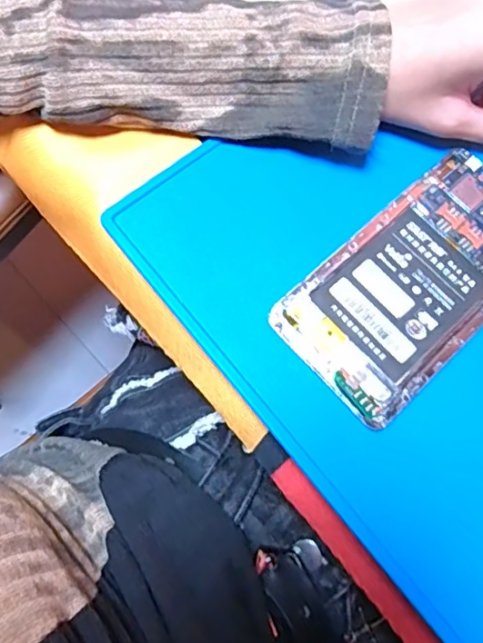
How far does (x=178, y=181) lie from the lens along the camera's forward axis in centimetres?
28.1

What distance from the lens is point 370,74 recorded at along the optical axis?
255mm

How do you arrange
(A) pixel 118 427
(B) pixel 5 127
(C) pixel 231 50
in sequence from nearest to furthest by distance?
(C) pixel 231 50
(B) pixel 5 127
(A) pixel 118 427

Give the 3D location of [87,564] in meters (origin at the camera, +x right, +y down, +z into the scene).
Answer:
(-0.072, 0.112, 0.273)

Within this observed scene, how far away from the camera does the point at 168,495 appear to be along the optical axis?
0.994ft

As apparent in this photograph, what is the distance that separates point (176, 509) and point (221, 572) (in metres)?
0.04

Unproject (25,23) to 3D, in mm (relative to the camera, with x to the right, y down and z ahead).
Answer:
(-103, -142, 246)

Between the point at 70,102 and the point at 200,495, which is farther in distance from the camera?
the point at 200,495

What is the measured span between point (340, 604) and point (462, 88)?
272 millimetres

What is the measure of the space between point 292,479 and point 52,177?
0.20 metres

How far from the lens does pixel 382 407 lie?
0.25 m

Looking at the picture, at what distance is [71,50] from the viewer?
0.816 ft

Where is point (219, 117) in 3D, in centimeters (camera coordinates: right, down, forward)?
(-1.1, -10.6, 27.8)

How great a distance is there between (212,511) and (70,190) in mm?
184

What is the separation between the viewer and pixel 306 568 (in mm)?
323

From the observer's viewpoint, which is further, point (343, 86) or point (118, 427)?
point (118, 427)

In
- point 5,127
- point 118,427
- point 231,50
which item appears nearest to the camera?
point 231,50

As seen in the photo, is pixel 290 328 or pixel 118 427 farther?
pixel 118 427

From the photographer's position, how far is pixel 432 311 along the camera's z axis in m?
0.27

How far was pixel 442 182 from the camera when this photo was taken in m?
0.28

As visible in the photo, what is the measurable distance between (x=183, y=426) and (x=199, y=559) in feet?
0.28

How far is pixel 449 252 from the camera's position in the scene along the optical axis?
0.901 feet

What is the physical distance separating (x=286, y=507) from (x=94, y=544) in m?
0.10
